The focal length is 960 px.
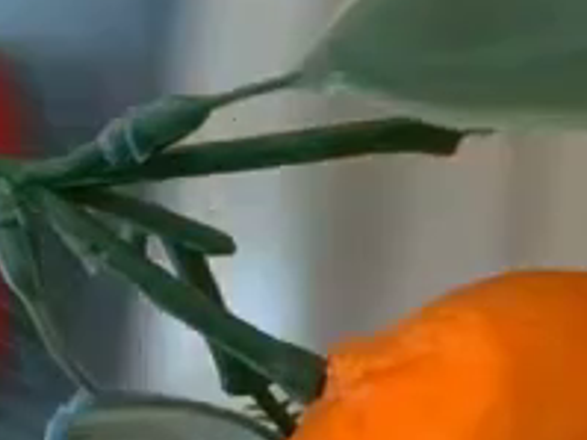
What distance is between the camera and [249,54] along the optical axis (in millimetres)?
432

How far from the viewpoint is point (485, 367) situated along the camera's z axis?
0.075 meters

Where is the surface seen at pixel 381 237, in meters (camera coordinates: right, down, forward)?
(0.033, 0.007, 0.354)

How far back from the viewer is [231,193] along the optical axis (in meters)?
0.422

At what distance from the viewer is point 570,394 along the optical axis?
0.072 metres

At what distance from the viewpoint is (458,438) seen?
73 millimetres

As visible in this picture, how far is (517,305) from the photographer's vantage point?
0.080 metres

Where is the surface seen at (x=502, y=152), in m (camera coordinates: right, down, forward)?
(0.071, -0.022, 0.323)

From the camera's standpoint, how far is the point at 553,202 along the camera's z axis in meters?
0.304

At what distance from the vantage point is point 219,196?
42.6 cm

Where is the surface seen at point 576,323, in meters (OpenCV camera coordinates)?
(0.023, 0.009, 0.077)

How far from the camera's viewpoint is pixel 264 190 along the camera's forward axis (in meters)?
0.406
